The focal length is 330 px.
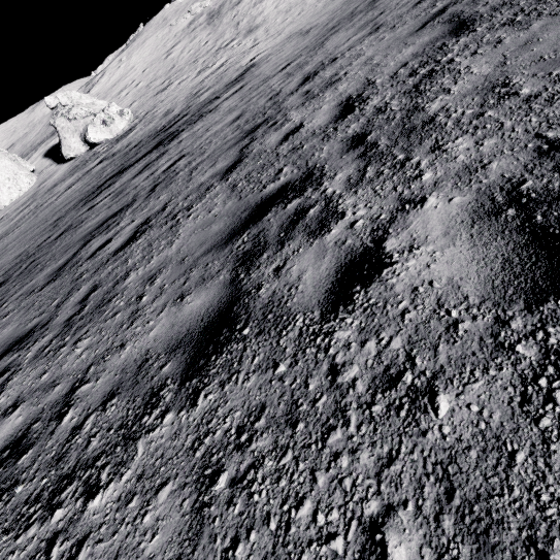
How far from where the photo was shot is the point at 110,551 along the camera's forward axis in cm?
165

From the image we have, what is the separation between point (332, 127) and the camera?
466cm

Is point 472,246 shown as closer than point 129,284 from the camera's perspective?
Yes

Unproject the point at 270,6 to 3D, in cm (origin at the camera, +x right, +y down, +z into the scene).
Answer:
(-69, -2267, 2774)

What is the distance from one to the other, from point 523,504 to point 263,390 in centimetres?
123

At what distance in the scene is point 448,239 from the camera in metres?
1.96

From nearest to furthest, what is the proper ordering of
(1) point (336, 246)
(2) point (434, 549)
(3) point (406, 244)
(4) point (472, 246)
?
(2) point (434, 549), (4) point (472, 246), (3) point (406, 244), (1) point (336, 246)

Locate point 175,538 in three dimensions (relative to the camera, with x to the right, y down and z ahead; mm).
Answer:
(-470, 1178, 1517)

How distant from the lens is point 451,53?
435 cm

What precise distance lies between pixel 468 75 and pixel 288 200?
2412 mm

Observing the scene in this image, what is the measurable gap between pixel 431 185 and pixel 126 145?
19.4 metres

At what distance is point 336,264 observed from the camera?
7.70 ft

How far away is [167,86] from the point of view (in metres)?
26.0

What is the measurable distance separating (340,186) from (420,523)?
2.75m

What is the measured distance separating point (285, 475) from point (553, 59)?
4.01 m

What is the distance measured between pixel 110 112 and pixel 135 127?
1902 mm

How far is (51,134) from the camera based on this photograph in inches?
1359

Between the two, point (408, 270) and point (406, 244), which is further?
point (406, 244)

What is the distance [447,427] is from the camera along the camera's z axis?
49.3 inches

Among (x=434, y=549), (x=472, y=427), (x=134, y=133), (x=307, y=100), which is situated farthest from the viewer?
(x=134, y=133)

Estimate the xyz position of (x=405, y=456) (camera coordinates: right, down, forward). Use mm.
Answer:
(494, 690, 1256)

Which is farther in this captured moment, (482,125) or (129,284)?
(129,284)

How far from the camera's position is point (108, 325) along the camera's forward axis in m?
3.65
